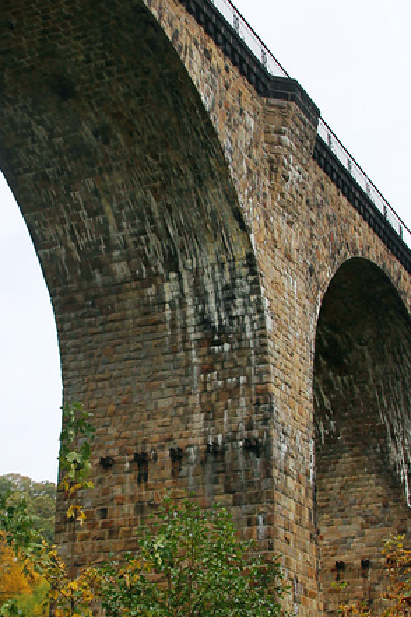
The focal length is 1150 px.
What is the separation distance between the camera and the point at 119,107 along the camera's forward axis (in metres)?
17.3

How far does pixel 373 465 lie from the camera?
28.4 m

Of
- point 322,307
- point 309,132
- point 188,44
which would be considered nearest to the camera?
point 188,44

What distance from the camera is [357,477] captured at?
93.2ft

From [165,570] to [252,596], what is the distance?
2.72 ft

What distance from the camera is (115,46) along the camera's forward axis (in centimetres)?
1655

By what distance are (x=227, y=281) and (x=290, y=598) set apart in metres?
4.88

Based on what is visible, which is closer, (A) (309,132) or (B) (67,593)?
(B) (67,593)

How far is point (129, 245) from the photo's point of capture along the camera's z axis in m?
18.4

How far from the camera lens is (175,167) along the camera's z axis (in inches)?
698

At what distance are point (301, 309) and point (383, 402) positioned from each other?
30.6 feet

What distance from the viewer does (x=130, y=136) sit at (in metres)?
17.5

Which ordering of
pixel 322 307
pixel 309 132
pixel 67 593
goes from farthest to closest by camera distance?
1. pixel 322 307
2. pixel 309 132
3. pixel 67 593

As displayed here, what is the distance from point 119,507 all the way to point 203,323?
3.13m

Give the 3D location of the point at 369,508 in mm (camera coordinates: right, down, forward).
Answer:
(4014, 4898, 28349)

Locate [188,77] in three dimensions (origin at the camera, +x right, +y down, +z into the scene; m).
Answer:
(-0.26, -3.33, 16.94)

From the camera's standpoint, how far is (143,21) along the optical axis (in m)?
16.2

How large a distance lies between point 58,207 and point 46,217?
25 centimetres

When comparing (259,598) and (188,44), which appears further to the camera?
(188,44)

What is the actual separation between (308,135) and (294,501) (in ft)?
21.7

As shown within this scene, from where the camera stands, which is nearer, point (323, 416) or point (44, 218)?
point (44, 218)

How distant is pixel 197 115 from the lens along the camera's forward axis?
17.3m

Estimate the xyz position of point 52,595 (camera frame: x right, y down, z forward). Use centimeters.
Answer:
(-130, 243, 964)
